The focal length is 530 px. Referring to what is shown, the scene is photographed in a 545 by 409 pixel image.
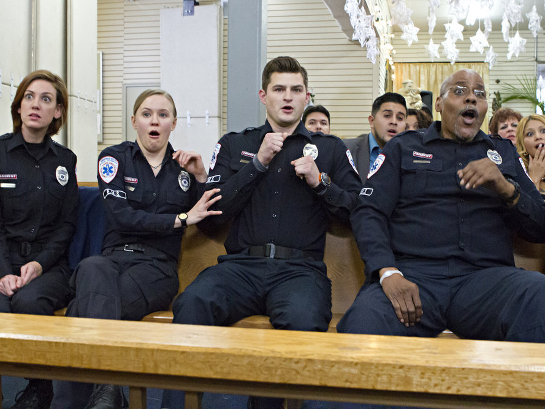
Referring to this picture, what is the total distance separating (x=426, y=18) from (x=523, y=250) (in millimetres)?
12184

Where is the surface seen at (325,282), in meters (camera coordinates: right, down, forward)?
(0.23, 0.34, 2.31)

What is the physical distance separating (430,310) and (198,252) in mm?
1199

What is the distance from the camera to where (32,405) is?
6.38 ft

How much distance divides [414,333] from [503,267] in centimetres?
47

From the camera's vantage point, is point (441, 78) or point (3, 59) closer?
point (3, 59)

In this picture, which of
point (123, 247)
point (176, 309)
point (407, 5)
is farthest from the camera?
point (407, 5)

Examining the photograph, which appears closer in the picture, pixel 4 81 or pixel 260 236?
pixel 260 236

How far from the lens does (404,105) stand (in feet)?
13.4

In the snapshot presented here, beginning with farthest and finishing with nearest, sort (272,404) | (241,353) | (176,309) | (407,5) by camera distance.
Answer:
(407,5) > (176,309) > (272,404) > (241,353)

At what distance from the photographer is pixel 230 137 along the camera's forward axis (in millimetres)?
2631

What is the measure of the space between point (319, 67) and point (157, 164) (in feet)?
27.5

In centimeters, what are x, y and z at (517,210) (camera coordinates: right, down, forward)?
(100, 3, 218)

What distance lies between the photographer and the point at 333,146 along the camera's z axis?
8.42ft

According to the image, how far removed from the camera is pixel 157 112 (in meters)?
2.57

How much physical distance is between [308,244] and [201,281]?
525 millimetres

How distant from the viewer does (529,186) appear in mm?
2339

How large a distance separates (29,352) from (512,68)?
14.4m

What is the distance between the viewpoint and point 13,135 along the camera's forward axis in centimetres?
258

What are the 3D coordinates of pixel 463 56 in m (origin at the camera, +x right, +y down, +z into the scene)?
(4.88, -3.79, 13.58)

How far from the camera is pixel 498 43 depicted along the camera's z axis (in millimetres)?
13588

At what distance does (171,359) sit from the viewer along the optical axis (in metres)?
1.00

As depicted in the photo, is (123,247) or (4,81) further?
(4,81)
